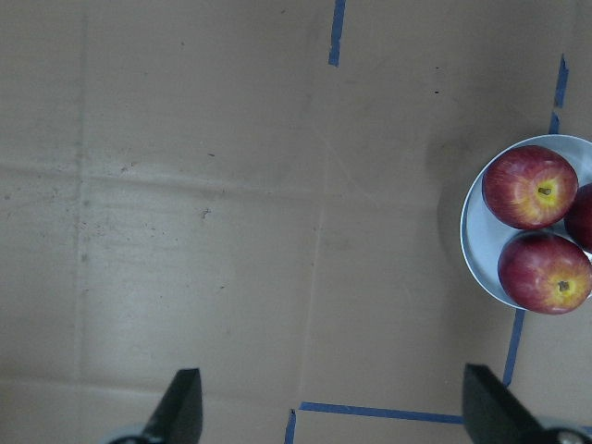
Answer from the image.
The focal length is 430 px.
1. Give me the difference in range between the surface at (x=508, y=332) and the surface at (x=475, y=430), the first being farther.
The gap is 34.4 centimetres.
